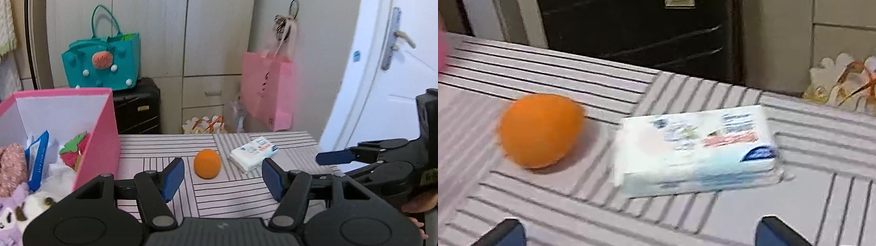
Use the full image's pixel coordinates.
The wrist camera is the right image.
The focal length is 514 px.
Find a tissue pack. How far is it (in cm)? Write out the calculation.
Pixel: (697, 150)
Endpoints: (613, 160), (775, 143)
Apparent size = sqrt((775 - 613)^2 + (160 - 143)^2) = 163 px
True size: about 8.2 cm
Depth = focal length * true size / apparent size = 514 * 8.2 / 163 = 25.9 cm
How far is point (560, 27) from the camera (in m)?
0.92
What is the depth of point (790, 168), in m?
0.26
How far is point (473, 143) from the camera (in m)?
0.31
